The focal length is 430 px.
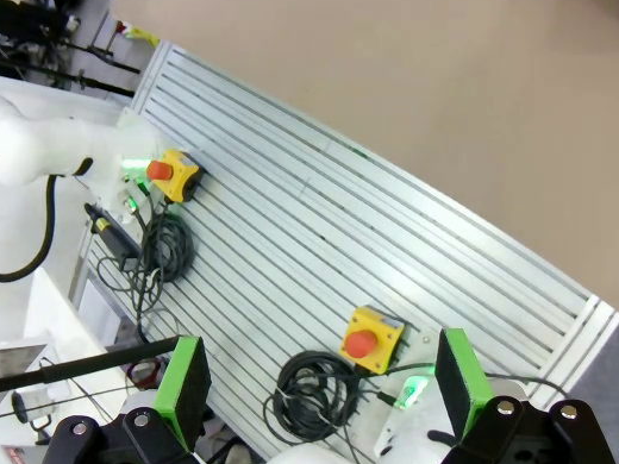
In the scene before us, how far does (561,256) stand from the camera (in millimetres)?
418

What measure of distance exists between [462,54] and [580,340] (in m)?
0.422

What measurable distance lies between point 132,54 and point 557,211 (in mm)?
2260

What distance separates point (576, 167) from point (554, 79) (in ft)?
0.339

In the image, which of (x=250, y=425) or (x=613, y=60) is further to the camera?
(x=250, y=425)

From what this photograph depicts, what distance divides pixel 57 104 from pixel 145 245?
134.5 cm

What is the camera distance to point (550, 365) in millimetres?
535

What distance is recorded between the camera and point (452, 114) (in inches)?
18.64

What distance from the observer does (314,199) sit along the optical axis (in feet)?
2.359

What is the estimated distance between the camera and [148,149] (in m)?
0.860

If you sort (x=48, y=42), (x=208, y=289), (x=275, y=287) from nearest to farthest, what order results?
(x=275, y=287)
(x=208, y=289)
(x=48, y=42)

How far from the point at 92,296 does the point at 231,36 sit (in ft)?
3.587

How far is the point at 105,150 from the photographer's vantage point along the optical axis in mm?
777

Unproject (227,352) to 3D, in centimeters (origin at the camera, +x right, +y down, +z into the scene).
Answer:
(-16.0, 23.7, 81.7)

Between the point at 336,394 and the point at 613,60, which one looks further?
the point at 336,394

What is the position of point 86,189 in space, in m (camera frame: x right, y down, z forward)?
(-1.173, -0.215, 2.059)

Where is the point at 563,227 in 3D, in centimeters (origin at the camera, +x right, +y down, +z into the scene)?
(27.7, -0.3, 41.6)

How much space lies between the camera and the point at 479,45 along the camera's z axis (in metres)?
0.452

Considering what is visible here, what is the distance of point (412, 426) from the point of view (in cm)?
44.7

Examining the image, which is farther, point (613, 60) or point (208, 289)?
point (208, 289)

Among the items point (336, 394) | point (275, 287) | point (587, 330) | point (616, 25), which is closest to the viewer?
point (616, 25)

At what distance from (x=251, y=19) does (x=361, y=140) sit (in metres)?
0.276

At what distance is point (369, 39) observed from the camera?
51.9 cm
